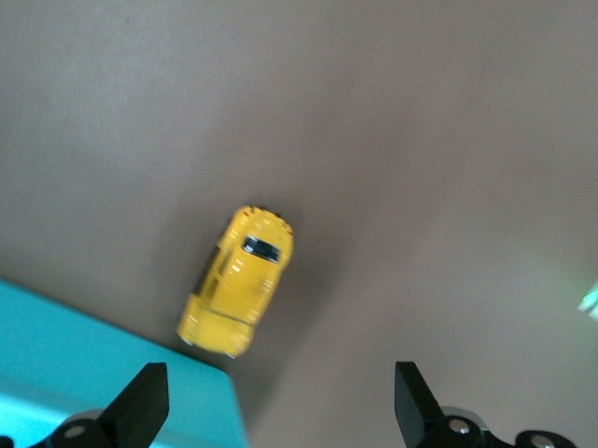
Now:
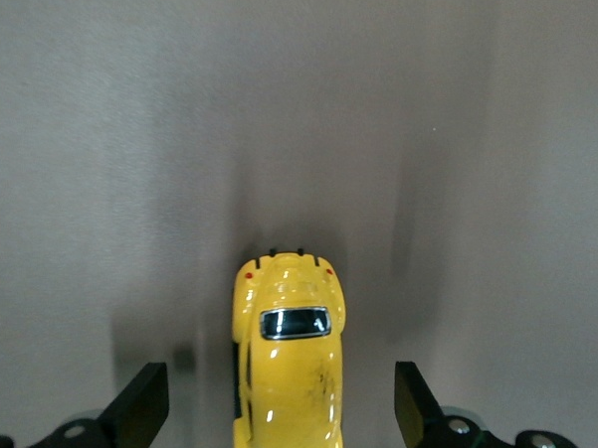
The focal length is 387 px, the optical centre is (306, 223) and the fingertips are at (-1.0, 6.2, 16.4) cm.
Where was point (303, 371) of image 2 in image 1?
[254, 275]
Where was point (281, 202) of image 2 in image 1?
[280, 182]
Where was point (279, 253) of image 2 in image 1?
[266, 210]
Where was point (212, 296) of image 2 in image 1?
[218, 214]
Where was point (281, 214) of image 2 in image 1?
[277, 188]
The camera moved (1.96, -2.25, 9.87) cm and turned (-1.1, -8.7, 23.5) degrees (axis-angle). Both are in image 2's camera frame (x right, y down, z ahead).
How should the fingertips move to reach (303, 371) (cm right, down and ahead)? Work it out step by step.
Same point in image 1: (254, 275)
Lens distortion: small
Without the rotation = (254, 275) rotated by (1.1, 8.7, -23.5) degrees = (335, 272)
Shift in y = 272 − 371 = -99 px
Pixels from centre = 272 − 223 = 49 px
Depth = (focal length × move down − pixels from centre × move ahead) / shift = (387 × (-2.25) − 49 × 9.87) / (-99) = (-870.75 − 483.63) / (-99) = -1354.38 / (-99) = 13.7 cm
Right of the camera = (x − centre x) × depth / focal length = (303 − 306) × 13.7 / 387 = -0.1 cm
Down from the camera = (y − centre y) × depth / focal length = (371 − 223) × 13.7 / 387 = 5.2 cm
Offset = (right, down, depth) − fingertips = (-0.1, 5.2, 13.7) − (-1.0, 6.2, 16.4) = (0.9, -1.0, -2.7) cm
Between the fingers? maybe
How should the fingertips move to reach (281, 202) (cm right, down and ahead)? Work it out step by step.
Same point in image 1: (280, 182)
Lens distortion: small
Without the rotation = (280, 182) rotated by (1.1, 8.7, -23.5) degrees = (322, 177)
Shift in x = 322 − 281 = 41 px
Pixels from centre = 322 − 306 = 16 px
Depth = (focal length × move right − pixels from centre × move ahead) / shift = (387 × 1.96 − 16 × 9.87) / 41 = (758.52 − 157.92) / 41 = 600.6 / 41 = 14.6 cm
Right of the camera = (x − centre x) × depth / focal length = (281 − 306) × 14.6 / 387 = -0.9 cm
Down from the camera = (y − centre y) × depth / focal length = (202 − 223) × 14.6 / 387 = -0.8 cm
Offset = (right, down, depth) − fingertips = (-0.9, -0.8, 14.6) − (-1.0, 6.2, 16.4) = (0.1, -7.0, -1.8) cm
Between the fingers? no
